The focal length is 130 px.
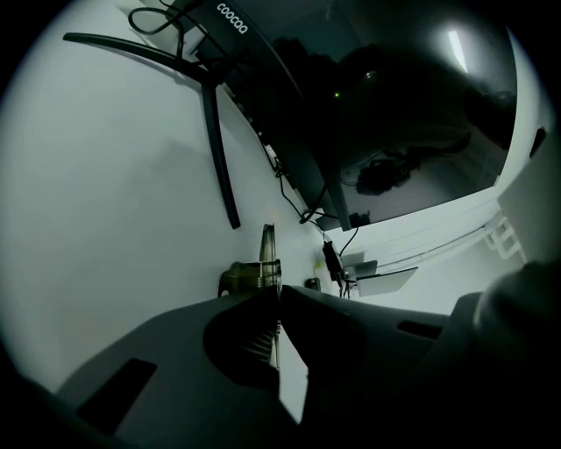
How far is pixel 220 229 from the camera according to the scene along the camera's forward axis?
129 mm

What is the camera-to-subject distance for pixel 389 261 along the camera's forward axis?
99.9 centimetres

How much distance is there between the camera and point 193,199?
109 mm

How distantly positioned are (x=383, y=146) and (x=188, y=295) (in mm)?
231

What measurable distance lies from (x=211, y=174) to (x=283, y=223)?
0.162m

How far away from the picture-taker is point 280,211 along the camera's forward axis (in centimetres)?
26.4

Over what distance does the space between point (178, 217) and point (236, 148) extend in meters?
0.152

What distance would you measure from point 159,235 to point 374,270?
1183mm

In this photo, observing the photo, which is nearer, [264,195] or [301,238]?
[264,195]

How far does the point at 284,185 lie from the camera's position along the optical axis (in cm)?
34.0

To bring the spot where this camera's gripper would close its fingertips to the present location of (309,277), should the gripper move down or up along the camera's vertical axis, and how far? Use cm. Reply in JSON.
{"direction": "down", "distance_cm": 8.0}

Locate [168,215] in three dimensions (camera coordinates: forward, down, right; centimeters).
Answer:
(8.6, -0.6, -8.7)

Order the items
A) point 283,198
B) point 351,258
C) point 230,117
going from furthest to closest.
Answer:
1. point 351,258
2. point 283,198
3. point 230,117

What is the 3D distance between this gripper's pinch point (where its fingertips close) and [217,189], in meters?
0.122

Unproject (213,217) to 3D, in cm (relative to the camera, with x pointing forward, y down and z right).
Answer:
(12.4, -0.5, -6.6)

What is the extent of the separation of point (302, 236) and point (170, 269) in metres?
0.298

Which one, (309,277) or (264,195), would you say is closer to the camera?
(264,195)

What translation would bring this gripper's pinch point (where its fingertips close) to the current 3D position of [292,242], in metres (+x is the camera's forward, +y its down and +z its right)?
(0.164, -0.013, 0.019)

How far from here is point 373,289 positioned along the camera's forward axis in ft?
2.681

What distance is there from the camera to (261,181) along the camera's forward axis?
0.765 feet

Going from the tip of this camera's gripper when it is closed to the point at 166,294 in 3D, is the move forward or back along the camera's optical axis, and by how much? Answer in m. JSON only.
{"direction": "back", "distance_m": 0.041}

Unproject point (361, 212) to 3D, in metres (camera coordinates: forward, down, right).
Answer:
(0.191, -0.017, 0.130)

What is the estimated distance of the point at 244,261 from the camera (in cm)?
14.6

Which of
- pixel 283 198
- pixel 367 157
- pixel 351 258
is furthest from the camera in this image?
pixel 351 258

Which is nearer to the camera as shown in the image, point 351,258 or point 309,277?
point 309,277

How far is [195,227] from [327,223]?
45.3cm

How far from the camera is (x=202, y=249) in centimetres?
10.6
